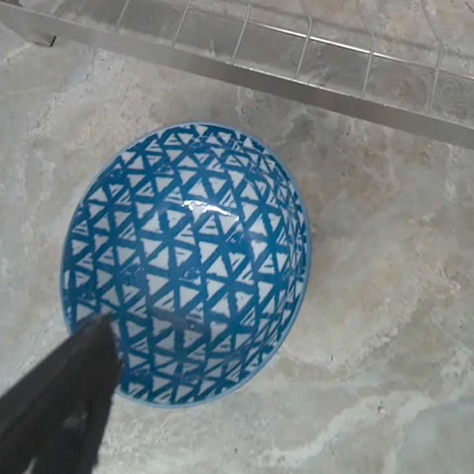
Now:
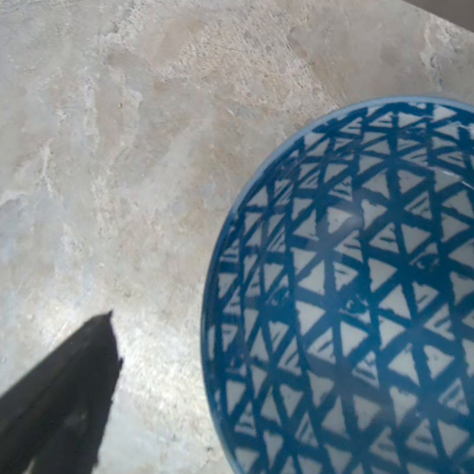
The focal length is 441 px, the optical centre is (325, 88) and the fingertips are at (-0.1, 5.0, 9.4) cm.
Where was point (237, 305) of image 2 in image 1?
[89, 263]
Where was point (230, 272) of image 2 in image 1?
[81, 241]
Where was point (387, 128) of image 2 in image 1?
[178, 145]
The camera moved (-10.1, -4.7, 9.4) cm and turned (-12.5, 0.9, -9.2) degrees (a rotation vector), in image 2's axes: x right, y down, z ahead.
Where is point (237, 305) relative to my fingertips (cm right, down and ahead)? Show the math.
In image 1: (89, 263)
Lens distortion: small
With the camera's turn undone = (89, 263) rotated by (12.5, -0.9, 9.2) degrees = (76, 122)
Shift in y = 122 - 305 = -183 px
Pixels from centre = 122 - 88 = 34 px
Depth = (focal length * move down - pixels from centre * move ahead) / shift = (441 * (-4.7) - 34 * 9.4) / (-183) = (-2072.7 - 319.6) / (-183) = -2392.3 / (-183) = 13.1 cm
Right of the camera: about -2.6 cm
Down from the camera: about 6.0 cm
From the fingertips = (right, down, depth) - fingertips = (-2.6, 6.0, 13.1) - (-0.1, 5.0, 9.4) = (-2.5, 1.0, 3.7) cm
Between the fingers? no
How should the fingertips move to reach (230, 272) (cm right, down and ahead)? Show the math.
In image 1: (81, 241)
Lens distortion: small
With the camera's turn undone = (81, 241) rotated by (12.5, -0.9, 9.2) degrees = (69, 101)
Shift in y = 101 - 272 = -171 px
Pixels from centre = 101 - 88 = 13 px
Depth = (focal length * move down - pixels from centre * move ahead) / shift = (441 * (-4.7) - 13 * 9.4) / (-171) = (-2072.7 - 122.2) / (-171) = -2194.9 / (-171) = 12.8 cm
Right of the camera: about -2.7 cm
Down from the camera: about 5.0 cm
From the fingertips = (right, down, depth) - fingertips = (-2.7, 5.0, 12.8) - (-0.1, 5.0, 9.4) = (-2.6, 0.0, 3.4) cm
Between the fingers? no
